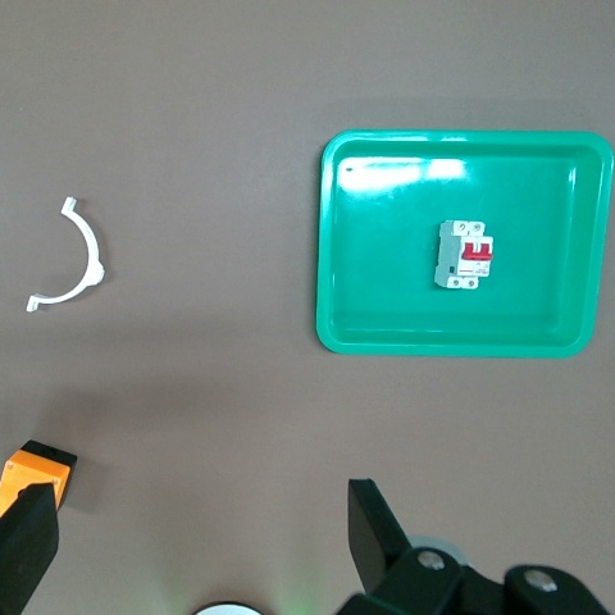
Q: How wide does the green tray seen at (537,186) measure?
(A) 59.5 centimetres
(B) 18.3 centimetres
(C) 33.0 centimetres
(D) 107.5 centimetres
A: (C) 33.0 centimetres
